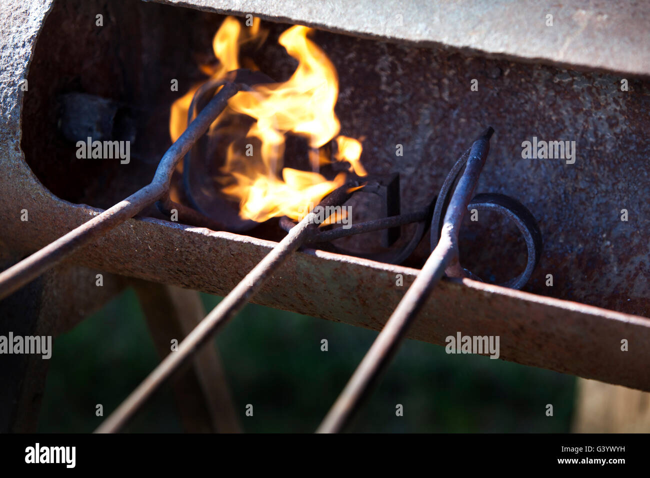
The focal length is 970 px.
Prompt: I want to know how far the curved metal hook located at 496,206 is from the camera. A rough figure will do.
Response: Around 100 centimeters.

Prompt: Tell which is farther away: the long metal rod located at 413,296 or point 77,5.
Response: Point 77,5.

Prompt: Give the depth of point 631,62 relative to the camera. A rough figure will do.
Response: Around 90 centimeters.

Prompt: how far away is point 89,178 from the camera in this shot
A rough figure will do.
Response: Around 115 centimeters.

Prompt: What's the range from the camera to point 609,62? A rough figure will do.
Response: Around 90 centimeters.

